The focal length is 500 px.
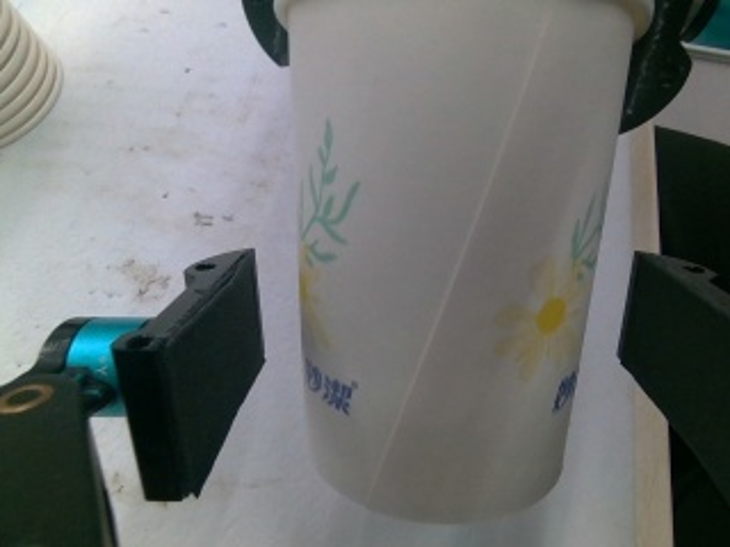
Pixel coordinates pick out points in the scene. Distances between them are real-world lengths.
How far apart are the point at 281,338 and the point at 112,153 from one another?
11.5 cm

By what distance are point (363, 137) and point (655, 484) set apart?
14.1cm

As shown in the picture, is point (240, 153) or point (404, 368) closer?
point (404, 368)

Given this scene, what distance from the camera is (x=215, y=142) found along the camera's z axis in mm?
214

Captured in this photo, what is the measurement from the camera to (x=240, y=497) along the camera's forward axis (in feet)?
0.507

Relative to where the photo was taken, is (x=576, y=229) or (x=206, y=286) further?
(x=206, y=286)

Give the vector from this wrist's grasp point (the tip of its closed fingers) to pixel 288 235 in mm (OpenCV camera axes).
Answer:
(-46, -22, 80)

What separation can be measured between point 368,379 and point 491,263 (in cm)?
3.5

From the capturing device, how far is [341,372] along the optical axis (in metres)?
0.094

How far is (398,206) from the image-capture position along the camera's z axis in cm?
7.7

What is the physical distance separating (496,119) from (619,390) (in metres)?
0.122

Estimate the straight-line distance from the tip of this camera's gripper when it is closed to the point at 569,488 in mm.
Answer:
82

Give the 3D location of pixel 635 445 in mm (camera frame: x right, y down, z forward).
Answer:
(85, 54, 150)

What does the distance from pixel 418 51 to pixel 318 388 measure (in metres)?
0.065

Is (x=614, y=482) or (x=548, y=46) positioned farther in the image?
(x=614, y=482)

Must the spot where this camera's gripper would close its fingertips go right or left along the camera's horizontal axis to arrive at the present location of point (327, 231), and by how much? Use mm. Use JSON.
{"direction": "left", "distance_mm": 24}

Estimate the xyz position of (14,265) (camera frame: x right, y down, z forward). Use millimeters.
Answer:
(-133, -3, 197)

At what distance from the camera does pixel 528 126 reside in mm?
72

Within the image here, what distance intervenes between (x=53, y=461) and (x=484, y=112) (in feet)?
0.230

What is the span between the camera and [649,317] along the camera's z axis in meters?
0.091

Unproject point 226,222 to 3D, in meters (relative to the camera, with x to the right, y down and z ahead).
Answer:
(-0.054, -0.020, 0.197)

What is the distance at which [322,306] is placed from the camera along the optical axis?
0.093 m

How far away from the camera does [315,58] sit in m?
0.082

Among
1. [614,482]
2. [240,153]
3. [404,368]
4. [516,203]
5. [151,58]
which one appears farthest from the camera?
[151,58]

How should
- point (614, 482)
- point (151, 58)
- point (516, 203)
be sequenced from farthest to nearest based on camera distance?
point (151, 58) > point (614, 482) > point (516, 203)

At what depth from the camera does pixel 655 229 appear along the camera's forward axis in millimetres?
181

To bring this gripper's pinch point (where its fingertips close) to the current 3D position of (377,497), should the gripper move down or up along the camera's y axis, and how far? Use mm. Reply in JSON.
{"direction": "down", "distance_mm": 36}
